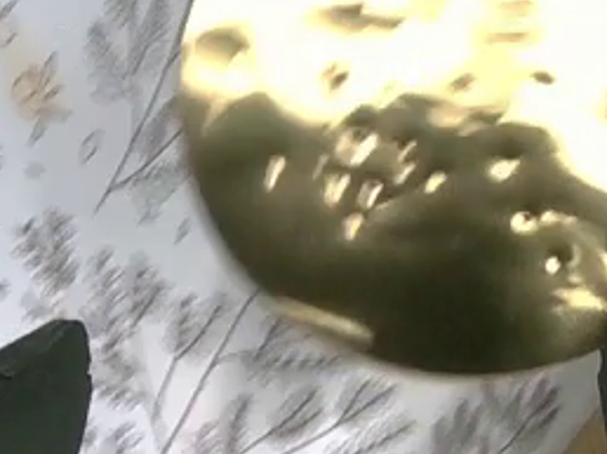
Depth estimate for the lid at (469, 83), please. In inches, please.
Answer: That's 4.9 inches.
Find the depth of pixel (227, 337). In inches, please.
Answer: Roughly 8.4 inches from the viewpoint.
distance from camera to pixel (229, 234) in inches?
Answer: About 5.3 inches from the camera.
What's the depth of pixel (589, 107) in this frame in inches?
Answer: Pixel (589, 107) sits about 4.8 inches away.
